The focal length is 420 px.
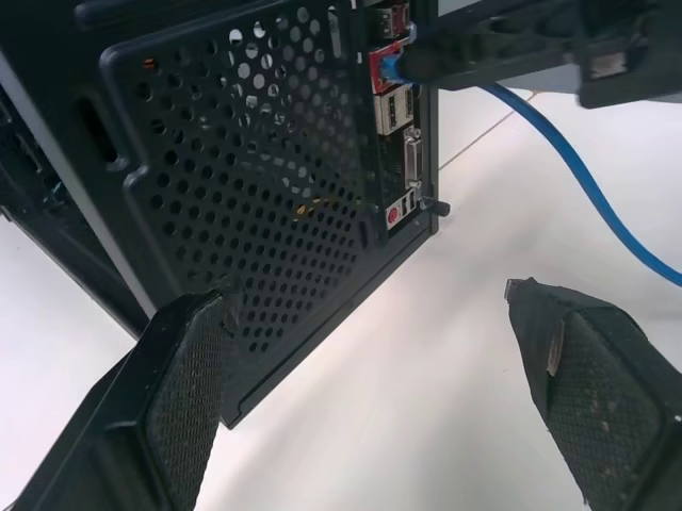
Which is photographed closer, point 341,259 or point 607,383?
point 607,383

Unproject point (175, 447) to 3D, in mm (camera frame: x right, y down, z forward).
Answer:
(-26, 30, 65)

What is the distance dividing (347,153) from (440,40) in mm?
62

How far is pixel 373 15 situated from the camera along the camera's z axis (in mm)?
184

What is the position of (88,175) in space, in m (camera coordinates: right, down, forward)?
(-0.071, -0.023, 0.117)

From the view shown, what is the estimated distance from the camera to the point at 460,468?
0.566 feet

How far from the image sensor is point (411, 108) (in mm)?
229

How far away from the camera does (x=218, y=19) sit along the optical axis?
5.15 inches

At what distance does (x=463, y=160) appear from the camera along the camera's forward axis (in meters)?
0.371

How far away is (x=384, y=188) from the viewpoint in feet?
0.768

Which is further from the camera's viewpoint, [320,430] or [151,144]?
[320,430]

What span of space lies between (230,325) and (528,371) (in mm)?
68

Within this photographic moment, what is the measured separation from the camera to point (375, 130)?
208 millimetres

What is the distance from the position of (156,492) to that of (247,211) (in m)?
0.117

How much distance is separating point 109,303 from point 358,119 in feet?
0.709

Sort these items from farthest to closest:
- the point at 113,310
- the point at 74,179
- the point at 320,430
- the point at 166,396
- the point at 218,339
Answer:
the point at 113,310
the point at 320,430
the point at 74,179
the point at 218,339
the point at 166,396

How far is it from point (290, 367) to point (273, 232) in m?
0.080

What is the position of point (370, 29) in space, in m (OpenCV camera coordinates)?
(0.013, -0.101, 0.185)

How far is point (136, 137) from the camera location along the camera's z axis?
4.86 inches

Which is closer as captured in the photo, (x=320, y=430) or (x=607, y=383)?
(x=607, y=383)

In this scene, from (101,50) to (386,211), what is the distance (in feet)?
0.536

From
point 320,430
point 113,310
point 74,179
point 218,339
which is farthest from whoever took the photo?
point 113,310

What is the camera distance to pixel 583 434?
0.071m
